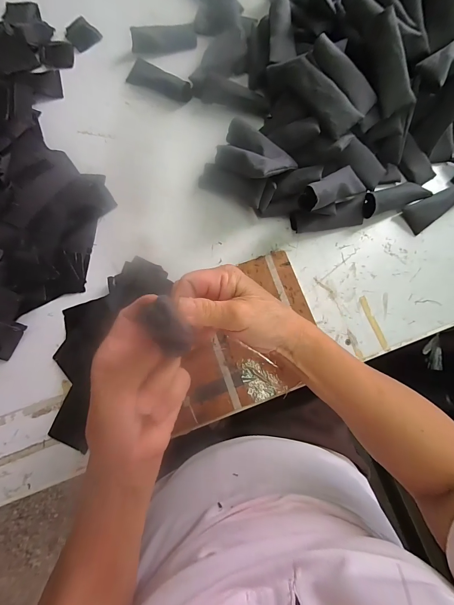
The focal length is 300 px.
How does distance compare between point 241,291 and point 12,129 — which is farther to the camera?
point 12,129

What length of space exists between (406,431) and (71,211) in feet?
1.532

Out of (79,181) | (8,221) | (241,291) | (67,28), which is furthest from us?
(67,28)

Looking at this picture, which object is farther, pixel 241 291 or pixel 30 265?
pixel 30 265

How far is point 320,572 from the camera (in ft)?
0.647

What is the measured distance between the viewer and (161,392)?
20.3 cm

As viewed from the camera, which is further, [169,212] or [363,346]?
[169,212]

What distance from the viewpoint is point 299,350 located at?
259 millimetres

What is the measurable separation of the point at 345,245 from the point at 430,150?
0.198m

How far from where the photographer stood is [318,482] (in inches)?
13.55

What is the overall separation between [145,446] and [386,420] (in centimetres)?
19.8

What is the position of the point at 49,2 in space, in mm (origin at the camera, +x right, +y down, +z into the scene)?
(-304, -515, 506)

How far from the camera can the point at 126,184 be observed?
44.8 cm

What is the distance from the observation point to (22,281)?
1.219ft

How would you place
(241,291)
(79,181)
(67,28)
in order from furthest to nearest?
1. (67,28)
2. (79,181)
3. (241,291)

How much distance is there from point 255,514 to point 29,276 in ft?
1.242

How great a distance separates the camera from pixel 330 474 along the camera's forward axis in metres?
0.357

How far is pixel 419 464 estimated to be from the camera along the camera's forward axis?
253 mm

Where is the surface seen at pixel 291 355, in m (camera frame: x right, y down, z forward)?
(0.057, 0.048, 0.263)

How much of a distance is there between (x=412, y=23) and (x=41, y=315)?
1.962 feet

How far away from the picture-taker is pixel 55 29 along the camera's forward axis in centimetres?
49.4

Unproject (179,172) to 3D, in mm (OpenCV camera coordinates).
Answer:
(-74, -202, 458)

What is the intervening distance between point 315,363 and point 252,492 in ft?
0.529
